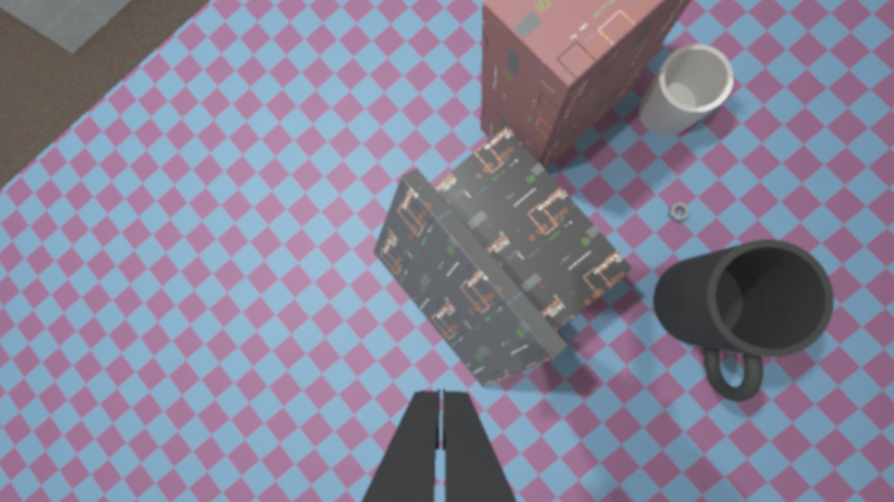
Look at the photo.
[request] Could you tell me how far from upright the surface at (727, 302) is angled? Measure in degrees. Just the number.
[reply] 90
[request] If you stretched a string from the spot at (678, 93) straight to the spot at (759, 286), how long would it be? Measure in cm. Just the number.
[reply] 16.4
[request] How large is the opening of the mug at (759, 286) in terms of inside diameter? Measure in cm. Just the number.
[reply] 6.2
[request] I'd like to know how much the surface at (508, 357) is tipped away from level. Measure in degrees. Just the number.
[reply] 60
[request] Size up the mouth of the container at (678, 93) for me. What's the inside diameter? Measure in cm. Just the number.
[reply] 4.3
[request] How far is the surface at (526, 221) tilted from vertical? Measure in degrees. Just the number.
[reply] 90
